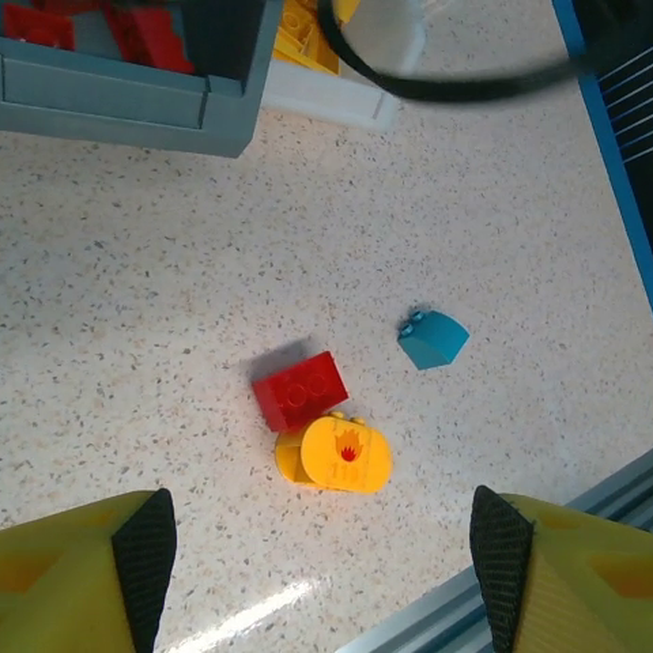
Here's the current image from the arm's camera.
farther of the red brick at (299, 389) and the small blue brick at (433, 339): The small blue brick
the red brick at (299, 389) aperture needed: 3.5 centimeters
the small blue brick at (433, 339) width, estimated: 4.4 centimeters
length estimate for the red brick at (299, 389): 5.1 centimeters
depth to the rounded yellow brick at (343, 453): 30.0 centimeters
